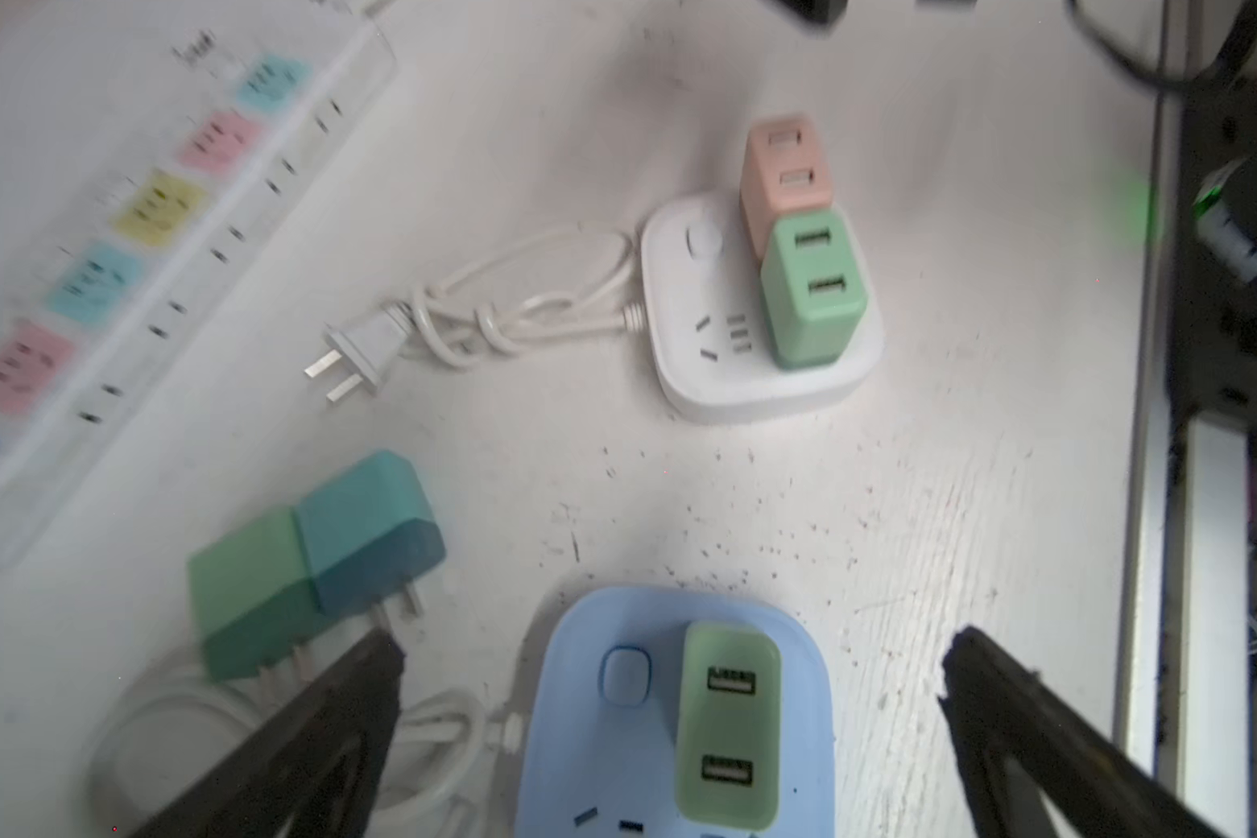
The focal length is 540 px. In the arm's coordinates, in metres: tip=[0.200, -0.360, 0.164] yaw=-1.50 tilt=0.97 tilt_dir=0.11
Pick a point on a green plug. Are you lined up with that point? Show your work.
Green plug: pixel (725, 727)
Going straight down, the gripper lands at: (679, 659)
Error right in the image ≈ 0.012 m
Error up in the image ≈ -0.015 m
Image right, in the arm's axes = (cos(yaw), sin(yaw)) = (cos(-1.50), sin(-1.50)) = (0.071, -0.997)
Image up, in the arm's axes = (-sin(yaw), cos(yaw)) = (0.997, 0.071)
Move = error right · image right + error up · image up = 0.012 · (0.071, -0.997) + (-0.015) · (0.997, 0.071) = (-0.014, -0.013) m
New position = tip + move = (0.200, -0.360) + (-0.014, -0.013) = (0.186, -0.373) m
Length of the move = √((-0.014)² + (-0.013)²) = 0.019 m
Lined up (within 0.02 m)? 0.019 < 0.02, so yes
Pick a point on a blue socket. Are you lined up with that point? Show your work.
Blue socket: pixel (562, 751)
Going straight down, the gripper lands at: (679, 659)
Error right in the image ≈ -0.040 m
Error up in the image ≈ -0.024 m
Image right, in the arm's axes = (cos(yaw), sin(yaw)) = (cos(-1.50), sin(-1.50)) = (0.071, -0.997)
Image up, in the arm's axes = (-sin(yaw), cos(yaw)) = (0.997, 0.071)
Move = error right · image right + error up · image up = -0.040 · (0.071, -0.997) + (-0.024) · (0.997, 0.071) = (-0.027, 0.038) m
New position = tip + move = (0.200, -0.360) + (-0.027, 0.038) = (0.173, -0.322) m
Length of the move = √((-0.027)² + 0.038²) = 0.047 m
Lined up (within 0.02 m)? 0.047 ≥ 0.02, so no
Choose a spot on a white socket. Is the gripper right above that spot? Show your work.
White socket: pixel (704, 366)
Going straight down, the gripper lands at: (679, 659)
Error right in the image ≈ 0.012 m
Error up in the image ≈ 0.098 m
Image right, in the arm's axes = (cos(yaw), sin(yaw)) = (cos(-1.50), sin(-1.50)) = (0.071, -0.997)
Image up, in the arm's axes = (-sin(yaw), cos(yaw)) = (0.997, 0.071)
Move = error right · image right + error up · image up = 0.012 · (0.071, -0.997) + 0.098 · (0.997, 0.071) = (0.099, -0.005) m
New position = tip + move = (0.200, -0.360) + (0.099, -0.005) = (0.299, -0.365) m
Length of the move = √(0.099² + (-0.005)²) = 0.099 m
Lined up (within 0.02 m)? 0.099 ≥ 0.02, so no
